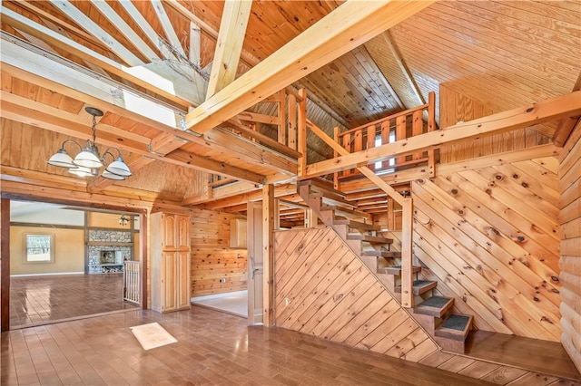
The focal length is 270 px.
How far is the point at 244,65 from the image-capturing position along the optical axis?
4.76 m

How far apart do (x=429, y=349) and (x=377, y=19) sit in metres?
3.12

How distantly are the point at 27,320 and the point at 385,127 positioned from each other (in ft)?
23.0

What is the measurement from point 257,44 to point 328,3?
1.23 meters

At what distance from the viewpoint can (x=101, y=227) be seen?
42.5 ft

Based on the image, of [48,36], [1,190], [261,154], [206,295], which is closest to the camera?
[48,36]

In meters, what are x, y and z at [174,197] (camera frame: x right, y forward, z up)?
(-2.82, 6.52, -0.12)

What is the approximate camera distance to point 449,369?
8.89 ft

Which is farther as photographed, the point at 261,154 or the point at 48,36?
the point at 261,154

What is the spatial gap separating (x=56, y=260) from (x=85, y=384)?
12.2 m

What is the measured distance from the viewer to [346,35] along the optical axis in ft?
4.46

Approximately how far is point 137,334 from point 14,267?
11.0 metres

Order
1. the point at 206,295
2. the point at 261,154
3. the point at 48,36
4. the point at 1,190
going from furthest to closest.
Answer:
the point at 206,295 → the point at 1,190 → the point at 261,154 → the point at 48,36

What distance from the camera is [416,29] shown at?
2.92 meters

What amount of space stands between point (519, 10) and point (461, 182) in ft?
6.83

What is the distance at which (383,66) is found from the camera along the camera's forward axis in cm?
482

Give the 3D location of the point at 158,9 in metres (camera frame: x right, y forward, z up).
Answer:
(-1.45, 2.94, 2.02)

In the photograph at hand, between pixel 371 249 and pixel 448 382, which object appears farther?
pixel 371 249

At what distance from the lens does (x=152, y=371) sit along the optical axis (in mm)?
2852

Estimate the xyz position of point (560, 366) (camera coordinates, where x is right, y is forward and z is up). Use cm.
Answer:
(232, 230, -150)

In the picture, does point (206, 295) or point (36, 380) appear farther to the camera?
point (206, 295)

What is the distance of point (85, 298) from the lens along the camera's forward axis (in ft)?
21.9

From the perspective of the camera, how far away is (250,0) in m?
2.04
